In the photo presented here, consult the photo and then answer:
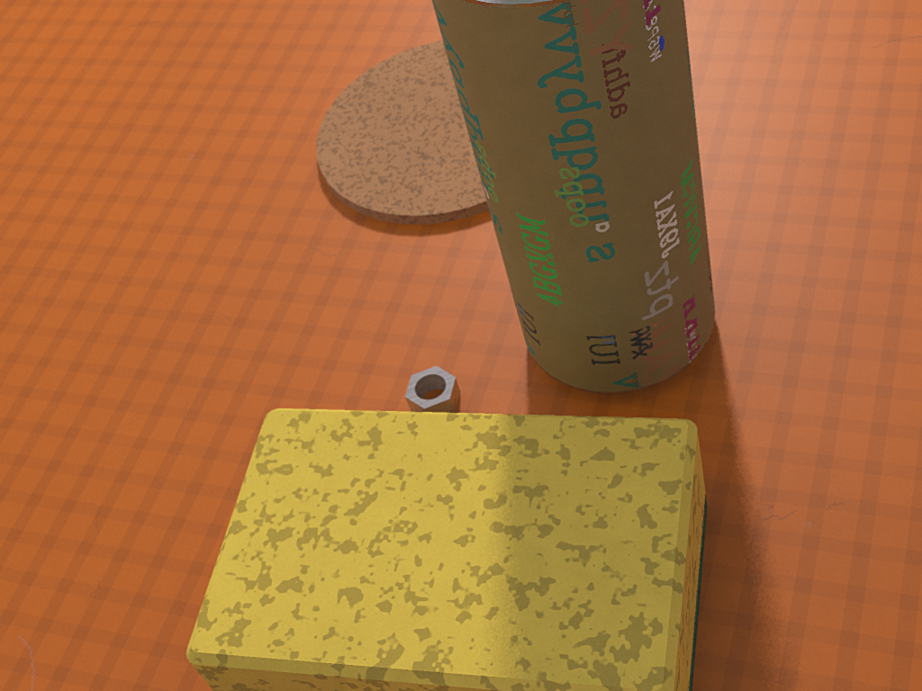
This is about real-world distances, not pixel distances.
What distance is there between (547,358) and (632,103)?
9.2 centimetres

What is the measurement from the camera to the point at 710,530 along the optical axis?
0.323 metres

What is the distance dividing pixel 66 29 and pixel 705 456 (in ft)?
1.084

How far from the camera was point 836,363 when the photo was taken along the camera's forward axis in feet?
1.137

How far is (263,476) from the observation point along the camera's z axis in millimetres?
318

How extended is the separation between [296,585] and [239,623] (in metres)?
0.015

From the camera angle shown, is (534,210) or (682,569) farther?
(534,210)

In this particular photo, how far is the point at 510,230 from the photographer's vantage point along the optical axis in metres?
0.317

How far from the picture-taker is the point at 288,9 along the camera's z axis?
50.4cm

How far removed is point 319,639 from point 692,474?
90 mm

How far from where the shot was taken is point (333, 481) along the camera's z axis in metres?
0.312

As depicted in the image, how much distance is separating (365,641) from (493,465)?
0.166 feet

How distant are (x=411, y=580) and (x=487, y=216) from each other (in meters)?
0.151

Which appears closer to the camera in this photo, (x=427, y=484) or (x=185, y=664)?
(x=427, y=484)

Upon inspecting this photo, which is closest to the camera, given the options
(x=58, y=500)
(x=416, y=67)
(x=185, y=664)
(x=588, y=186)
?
(x=588, y=186)

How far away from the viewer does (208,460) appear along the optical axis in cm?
37.1

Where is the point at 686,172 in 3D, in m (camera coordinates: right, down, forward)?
(0.052, -0.040, 0.307)

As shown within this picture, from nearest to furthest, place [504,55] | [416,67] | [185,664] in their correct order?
1. [504,55]
2. [185,664]
3. [416,67]

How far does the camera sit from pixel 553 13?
0.258 metres

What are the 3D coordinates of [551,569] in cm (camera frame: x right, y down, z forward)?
(1.9, 4.8, 28.5)

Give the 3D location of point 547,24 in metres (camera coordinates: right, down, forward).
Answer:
(0.017, -0.063, 0.260)

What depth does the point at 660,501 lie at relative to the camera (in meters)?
0.290
